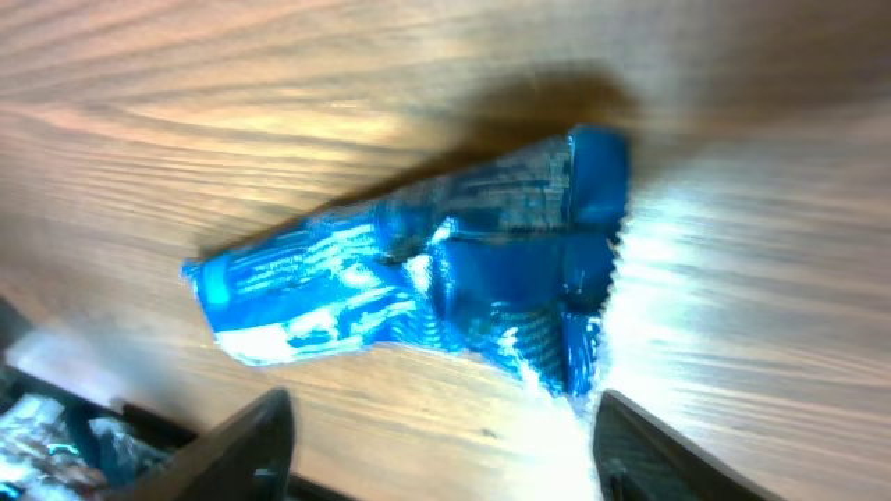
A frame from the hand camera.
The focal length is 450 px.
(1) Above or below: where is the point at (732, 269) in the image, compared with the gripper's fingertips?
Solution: above
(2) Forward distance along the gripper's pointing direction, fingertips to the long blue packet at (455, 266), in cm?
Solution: 1.1 cm
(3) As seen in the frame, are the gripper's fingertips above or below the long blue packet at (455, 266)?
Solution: below
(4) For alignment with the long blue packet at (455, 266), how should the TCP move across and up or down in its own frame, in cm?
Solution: right by 0.3 cm; up by 2.9 cm
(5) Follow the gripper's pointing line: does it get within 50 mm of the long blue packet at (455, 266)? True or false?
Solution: true
